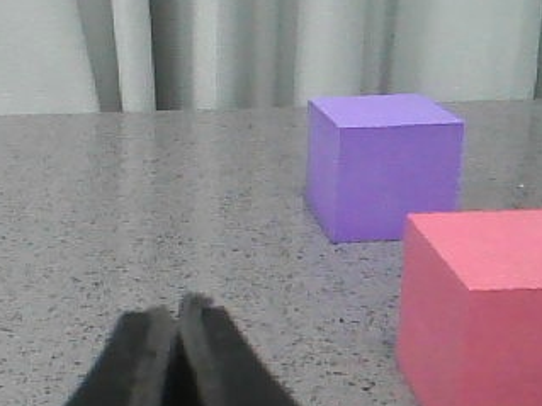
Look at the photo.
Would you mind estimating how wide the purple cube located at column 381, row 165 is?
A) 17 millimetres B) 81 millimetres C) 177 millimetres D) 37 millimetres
B) 81 millimetres
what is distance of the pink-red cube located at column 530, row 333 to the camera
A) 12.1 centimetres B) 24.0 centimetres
B) 24.0 centimetres
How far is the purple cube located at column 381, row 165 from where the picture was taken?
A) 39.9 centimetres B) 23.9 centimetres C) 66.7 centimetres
A) 39.9 centimetres
